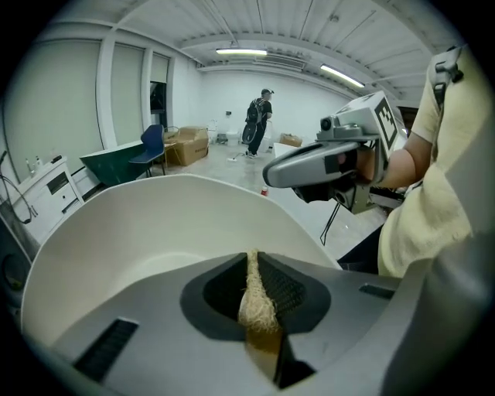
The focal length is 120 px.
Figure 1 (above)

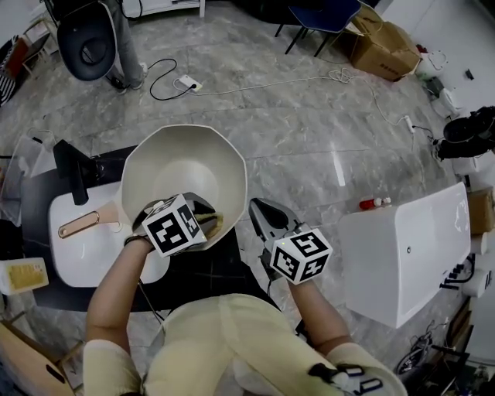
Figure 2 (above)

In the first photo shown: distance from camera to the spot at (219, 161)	242 centimetres
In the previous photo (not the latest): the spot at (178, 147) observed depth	177 centimetres
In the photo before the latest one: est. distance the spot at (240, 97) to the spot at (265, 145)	177 centimetres
